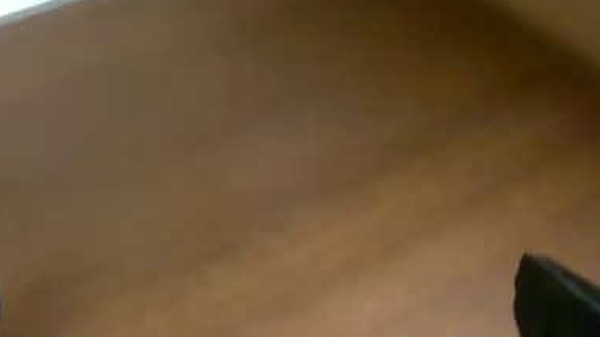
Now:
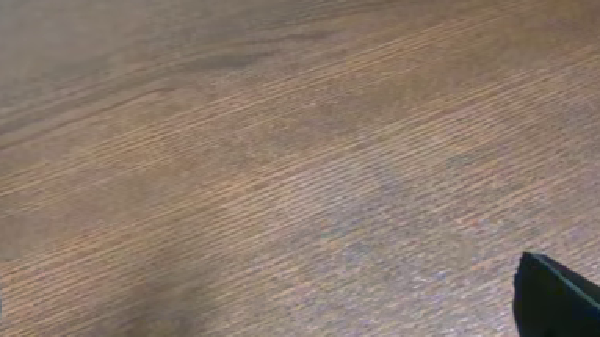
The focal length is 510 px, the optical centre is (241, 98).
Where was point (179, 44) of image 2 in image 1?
[179, 235]
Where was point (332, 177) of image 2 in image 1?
out of view
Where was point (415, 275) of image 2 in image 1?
out of view
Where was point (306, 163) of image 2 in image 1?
[277, 334]
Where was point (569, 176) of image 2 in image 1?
[460, 331]
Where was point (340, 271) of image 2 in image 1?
out of view
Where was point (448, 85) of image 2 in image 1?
[376, 259]
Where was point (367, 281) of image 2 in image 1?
out of view
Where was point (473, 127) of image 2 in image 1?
[394, 295]
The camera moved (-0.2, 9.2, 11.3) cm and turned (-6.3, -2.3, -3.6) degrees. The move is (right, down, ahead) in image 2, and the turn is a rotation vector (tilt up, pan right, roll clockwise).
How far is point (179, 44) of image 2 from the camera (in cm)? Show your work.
In image 1: (179, 235)
Lens distortion: small
Corrected for the turn = (179, 235) rotated by (6.3, 2.3, 3.6) degrees = (194, 173)
Shift in y = 173 - 44 = 129 px
Pixels from centre = 173 - 98 = 75 px
Depth = (focal length * move down - pixels from centre * move ahead) / shift = (510 * 9.2 - 75 * 11.3) / 129 = (4692 - 847.5) / 129 = 3844.5 / 129 = 29.8 cm
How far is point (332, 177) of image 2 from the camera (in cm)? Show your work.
In image 1: out of view, so can't triangulate
Estimated depth ≈ 24.1 cm
